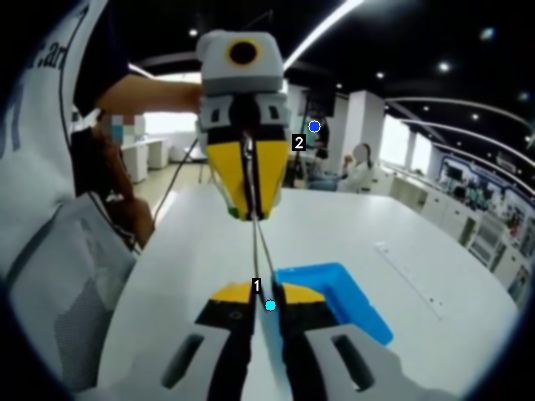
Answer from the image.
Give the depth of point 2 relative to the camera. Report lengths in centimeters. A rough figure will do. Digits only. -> 179
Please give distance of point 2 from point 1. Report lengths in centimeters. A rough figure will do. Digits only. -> 193
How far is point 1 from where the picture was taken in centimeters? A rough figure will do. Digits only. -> 24
